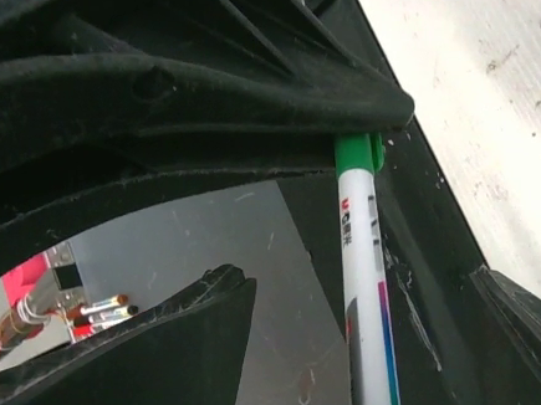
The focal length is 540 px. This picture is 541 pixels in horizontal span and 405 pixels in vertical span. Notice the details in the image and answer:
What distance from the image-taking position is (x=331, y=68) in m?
0.156

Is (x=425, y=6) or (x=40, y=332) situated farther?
(x=40, y=332)

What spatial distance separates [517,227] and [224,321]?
0.229 metres

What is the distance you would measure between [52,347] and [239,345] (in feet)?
2.491

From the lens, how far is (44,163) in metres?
0.131

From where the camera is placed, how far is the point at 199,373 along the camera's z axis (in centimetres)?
10.4

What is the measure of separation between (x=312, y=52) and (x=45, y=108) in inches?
3.14

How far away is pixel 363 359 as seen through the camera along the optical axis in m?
0.115

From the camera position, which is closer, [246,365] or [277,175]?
[277,175]

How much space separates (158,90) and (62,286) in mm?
642

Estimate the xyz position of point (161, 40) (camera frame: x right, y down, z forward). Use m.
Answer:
(-0.026, -0.039, 0.137)

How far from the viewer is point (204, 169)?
145 millimetres

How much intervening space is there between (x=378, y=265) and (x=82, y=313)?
0.625m

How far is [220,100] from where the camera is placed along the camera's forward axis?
12.8cm

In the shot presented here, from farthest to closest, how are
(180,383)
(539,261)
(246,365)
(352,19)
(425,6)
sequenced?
(246,365) > (352,19) > (425,6) > (539,261) > (180,383)

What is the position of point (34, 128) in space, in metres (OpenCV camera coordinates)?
(-0.041, -0.013, 0.105)

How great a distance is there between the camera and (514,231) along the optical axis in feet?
0.966

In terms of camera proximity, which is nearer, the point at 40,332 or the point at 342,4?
the point at 342,4

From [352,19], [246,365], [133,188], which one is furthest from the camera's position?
[246,365]

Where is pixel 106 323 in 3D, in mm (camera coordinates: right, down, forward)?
(-181, 138, 650)

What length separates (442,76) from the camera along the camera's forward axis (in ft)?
1.047

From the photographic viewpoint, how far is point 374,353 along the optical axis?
115 millimetres

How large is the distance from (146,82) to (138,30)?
1.04 inches
